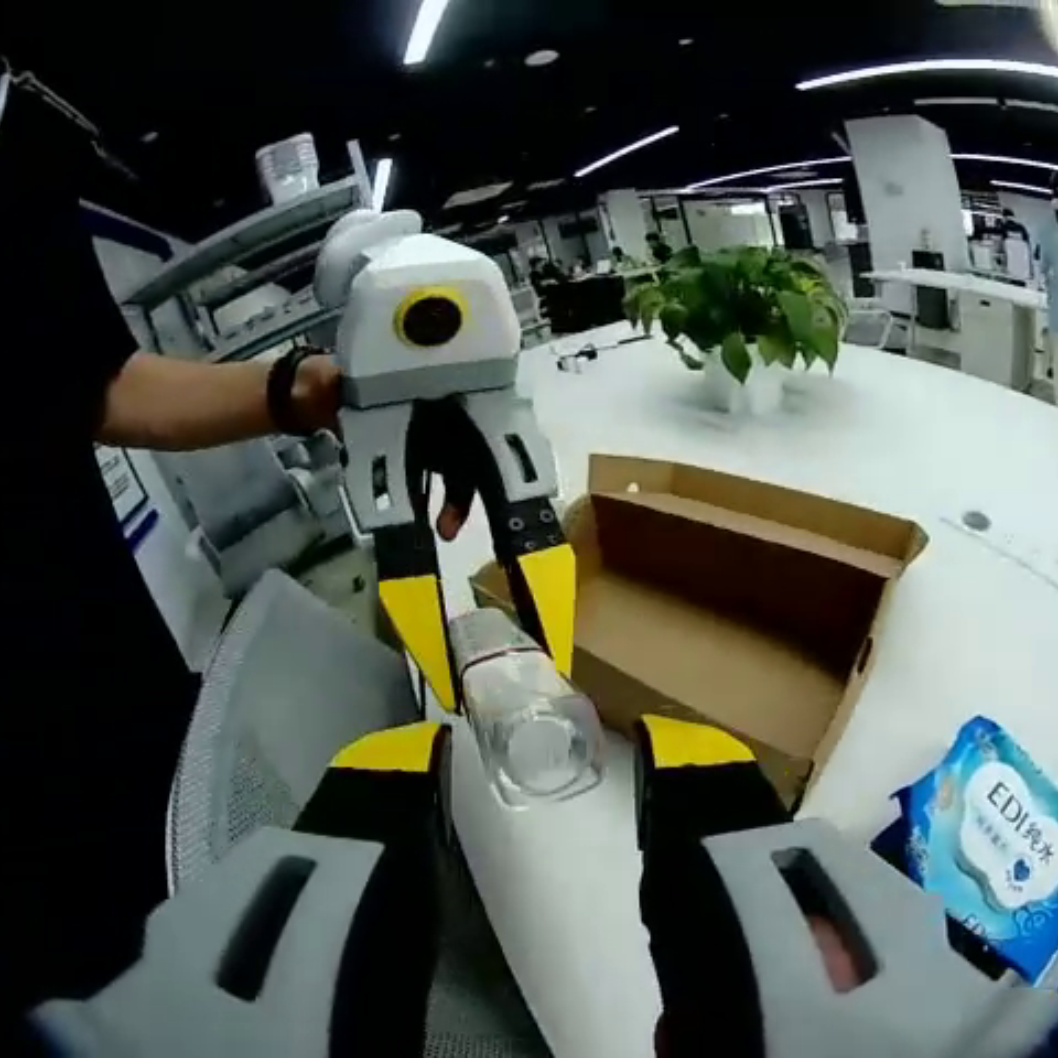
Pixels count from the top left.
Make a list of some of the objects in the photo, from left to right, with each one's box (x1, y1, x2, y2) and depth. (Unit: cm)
1. gray mesh chair: [165, 571, 549, 1058], 30.2 cm
2. open cardboard box: [564, 454, 928, 807], 36.5 cm
3. green potted plant: [624, 247, 846, 410], 60.1 cm

